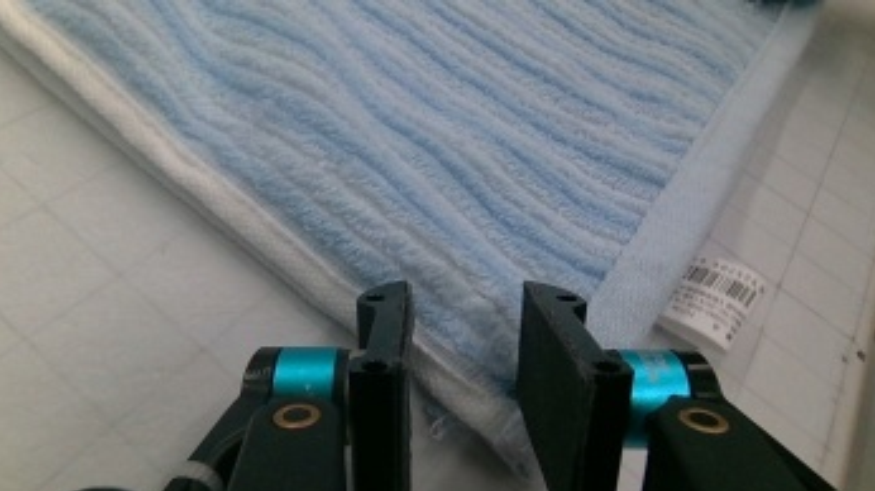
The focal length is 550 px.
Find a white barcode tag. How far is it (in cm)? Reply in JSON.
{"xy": [714, 297], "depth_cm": 14.6}
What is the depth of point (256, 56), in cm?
14.4
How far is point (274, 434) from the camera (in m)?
0.066
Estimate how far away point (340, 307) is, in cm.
11.5
